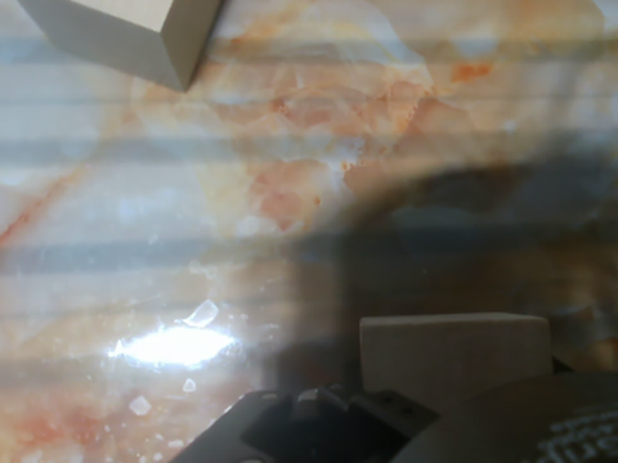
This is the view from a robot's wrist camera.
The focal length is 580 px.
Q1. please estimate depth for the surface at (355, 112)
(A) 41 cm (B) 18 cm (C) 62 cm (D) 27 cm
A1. (D) 27 cm

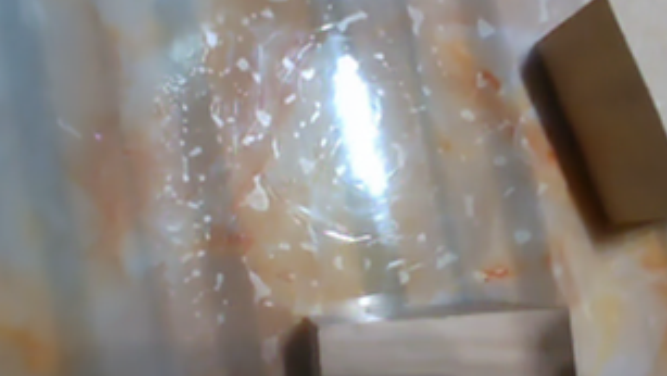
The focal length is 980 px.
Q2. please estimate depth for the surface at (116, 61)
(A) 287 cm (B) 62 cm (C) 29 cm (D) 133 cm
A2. (C) 29 cm

